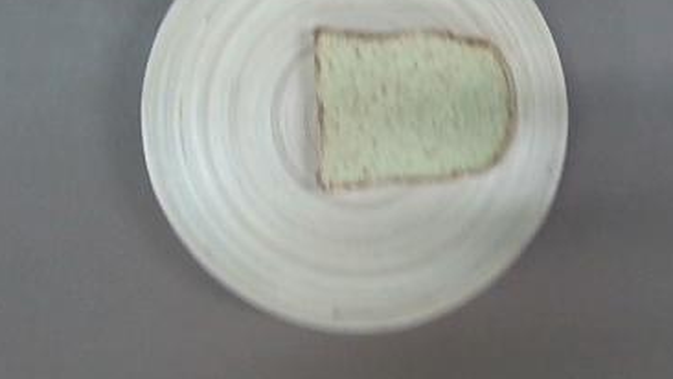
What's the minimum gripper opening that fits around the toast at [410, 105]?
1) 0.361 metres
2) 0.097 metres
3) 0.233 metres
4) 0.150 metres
4
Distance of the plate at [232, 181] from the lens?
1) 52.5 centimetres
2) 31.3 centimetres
1
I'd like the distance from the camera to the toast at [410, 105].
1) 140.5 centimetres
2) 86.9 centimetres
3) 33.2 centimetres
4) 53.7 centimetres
4
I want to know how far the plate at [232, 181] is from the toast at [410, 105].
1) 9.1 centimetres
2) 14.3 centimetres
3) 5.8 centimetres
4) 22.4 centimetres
2
